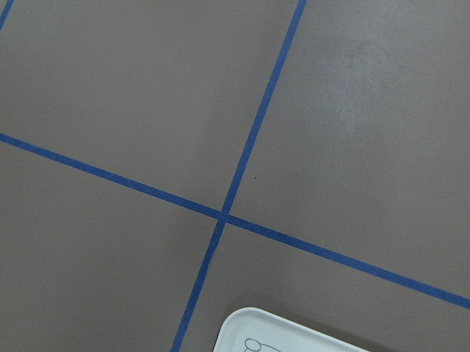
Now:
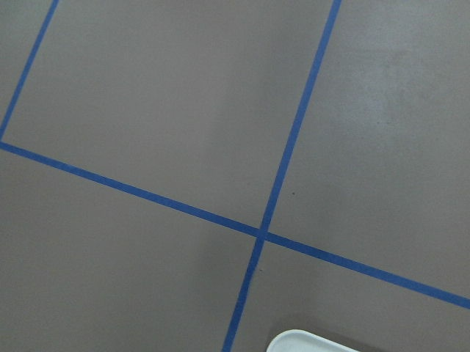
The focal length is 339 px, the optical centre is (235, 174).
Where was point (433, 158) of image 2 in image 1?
[390, 146]
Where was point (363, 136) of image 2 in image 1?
[325, 123]
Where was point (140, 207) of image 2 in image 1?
[105, 187]
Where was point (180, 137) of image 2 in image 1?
[146, 119]
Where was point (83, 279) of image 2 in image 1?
[46, 256]
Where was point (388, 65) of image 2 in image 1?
[352, 54]
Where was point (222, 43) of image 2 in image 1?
[191, 26]
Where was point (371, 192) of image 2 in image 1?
[330, 178]
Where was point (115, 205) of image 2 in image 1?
[80, 185]
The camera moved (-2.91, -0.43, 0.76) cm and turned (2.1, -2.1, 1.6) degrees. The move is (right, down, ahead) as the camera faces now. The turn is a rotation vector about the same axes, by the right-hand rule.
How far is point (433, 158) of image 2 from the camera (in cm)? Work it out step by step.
Same point in image 1: (390, 146)
Lens distortion: small
With the camera's turn undone = (390, 146) rotated by (-2.1, 2.1, -1.6) degrees = (404, 154)
Disparity in x = 404 - 433 = -29 px
Pixels from centre = 404 - 235 = 169 px
Depth = (focal length × move right - pixels from centre × move ahead) / disparity = (339 × (-2.91) - 169 × 0.76) / (-29) = (-986.49 - 128.44) / (-29) = -1114.93 / (-29) = 38.4 cm
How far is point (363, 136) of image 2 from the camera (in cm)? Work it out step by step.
Same point in image 1: (325, 123)
Lens distortion: small
With the camera's turn undone = (325, 123) rotated by (-2.1, 2.1, -1.6) degrees = (337, 133)
Disparity in x = 337 - 363 = -26 px
Pixels from centre = 337 - 235 = 102 px
Depth = (focal length × move right - pixels from centre × move ahead) / disparity = (339 × (-2.91) - 102 × 0.76) / (-26) = (-986.49 - 77.52) / (-26) = -1064.01 / (-26) = 40.9 cm
